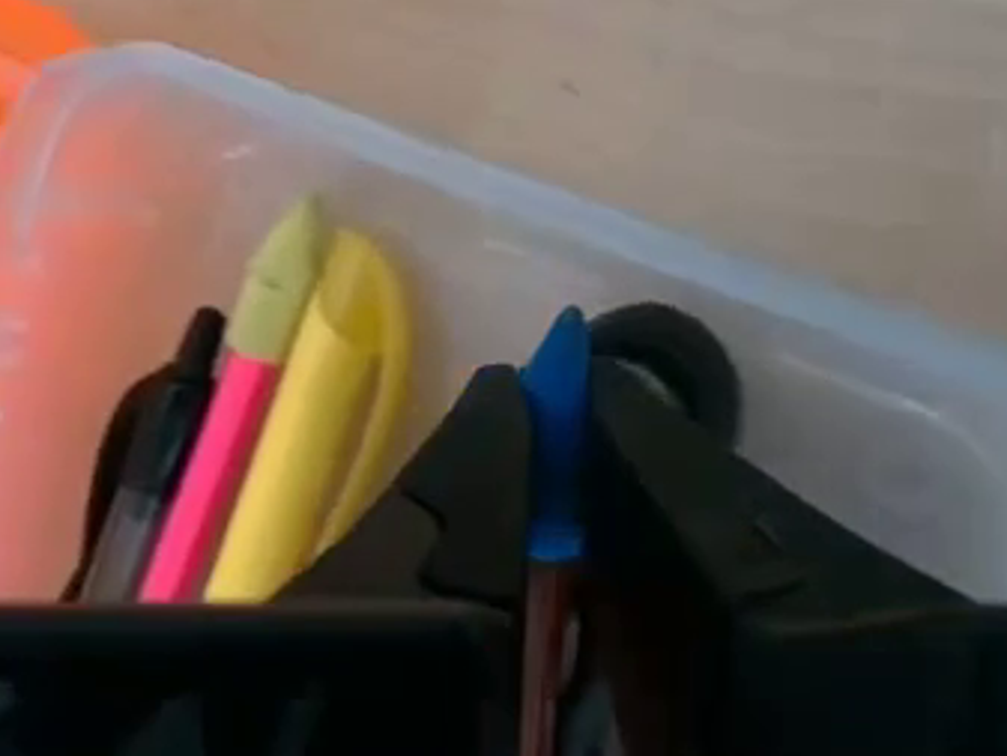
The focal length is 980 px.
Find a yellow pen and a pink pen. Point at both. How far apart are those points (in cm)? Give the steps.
Yellow pen: at (351, 336), depth ≈ 13.1 cm
Pink pen: at (285, 264), depth ≈ 13.6 cm
Offset across the image ≈ 1.4 cm
Depth offset = 13.6 - 13.1 = 0.5 cm
Total distance = sqrt(offset across the image^2 + depth offset^2) = sqrt(1.4^2 + 0.5^2) = 1.5 cm
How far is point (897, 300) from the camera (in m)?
0.11
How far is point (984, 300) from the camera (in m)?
0.11
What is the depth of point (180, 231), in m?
0.14
